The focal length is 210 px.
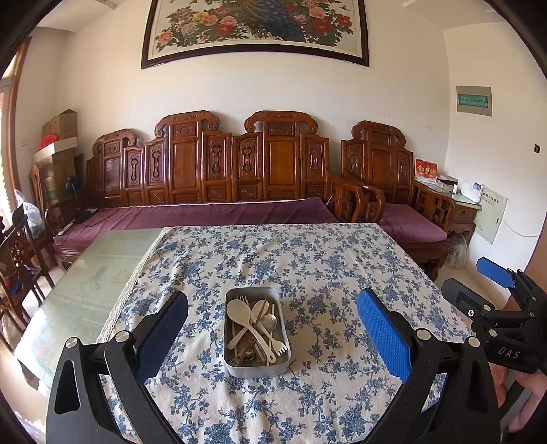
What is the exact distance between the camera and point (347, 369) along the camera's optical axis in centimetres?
34.1

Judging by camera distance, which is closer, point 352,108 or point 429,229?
point 429,229

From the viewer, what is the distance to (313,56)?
1169 mm

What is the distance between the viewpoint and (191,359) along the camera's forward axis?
35.4 centimetres

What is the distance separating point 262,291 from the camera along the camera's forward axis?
0.494m

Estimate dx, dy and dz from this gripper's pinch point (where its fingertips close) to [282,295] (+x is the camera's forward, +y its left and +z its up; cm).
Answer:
(40.9, -2.5, -13.2)

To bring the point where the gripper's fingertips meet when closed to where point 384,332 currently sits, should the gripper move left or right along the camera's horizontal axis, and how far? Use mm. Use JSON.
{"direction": "right", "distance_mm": 53}

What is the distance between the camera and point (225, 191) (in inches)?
57.54

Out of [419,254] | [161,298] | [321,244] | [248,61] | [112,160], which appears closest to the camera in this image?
[161,298]

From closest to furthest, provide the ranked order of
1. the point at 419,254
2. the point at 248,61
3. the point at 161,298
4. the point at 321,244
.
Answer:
the point at 161,298 → the point at 321,244 → the point at 419,254 → the point at 248,61

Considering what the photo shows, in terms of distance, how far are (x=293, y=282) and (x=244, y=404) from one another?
0.362 meters

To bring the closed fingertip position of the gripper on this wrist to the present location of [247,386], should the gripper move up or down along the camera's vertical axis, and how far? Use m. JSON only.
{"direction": "down", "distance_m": 0.253}

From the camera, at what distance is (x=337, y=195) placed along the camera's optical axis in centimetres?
125.5

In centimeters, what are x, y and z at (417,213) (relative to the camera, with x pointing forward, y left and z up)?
(133.8, -111.1, 14.8)

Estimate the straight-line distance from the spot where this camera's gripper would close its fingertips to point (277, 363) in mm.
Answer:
326

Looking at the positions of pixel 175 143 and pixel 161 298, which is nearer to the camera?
pixel 161 298

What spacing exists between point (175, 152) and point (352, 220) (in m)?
1.299

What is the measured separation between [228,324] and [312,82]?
5.319 feet

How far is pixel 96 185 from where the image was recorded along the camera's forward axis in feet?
4.401

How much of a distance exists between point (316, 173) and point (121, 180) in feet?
5.134

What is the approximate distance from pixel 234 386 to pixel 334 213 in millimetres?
1190

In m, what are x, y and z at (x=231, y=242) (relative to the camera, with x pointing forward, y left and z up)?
(0.765, 0.153, -0.036)

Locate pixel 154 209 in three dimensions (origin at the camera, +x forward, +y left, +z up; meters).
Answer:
(1.343, 0.859, 0.168)

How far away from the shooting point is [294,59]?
1.177 metres

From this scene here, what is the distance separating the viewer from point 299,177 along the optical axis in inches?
57.90

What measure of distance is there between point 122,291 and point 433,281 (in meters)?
1.856
